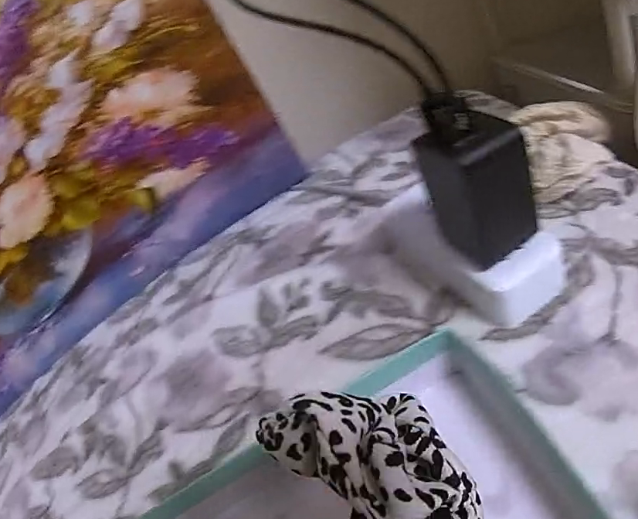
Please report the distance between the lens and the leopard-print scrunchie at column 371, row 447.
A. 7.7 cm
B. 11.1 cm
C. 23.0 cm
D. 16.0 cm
B

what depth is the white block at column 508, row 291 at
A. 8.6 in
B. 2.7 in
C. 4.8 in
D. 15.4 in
A

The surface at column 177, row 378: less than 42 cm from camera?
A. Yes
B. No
A

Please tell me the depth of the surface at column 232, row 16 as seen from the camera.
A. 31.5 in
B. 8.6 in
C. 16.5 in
C

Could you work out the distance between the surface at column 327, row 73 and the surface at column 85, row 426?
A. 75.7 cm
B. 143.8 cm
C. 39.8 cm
C

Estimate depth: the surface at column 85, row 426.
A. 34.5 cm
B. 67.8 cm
A

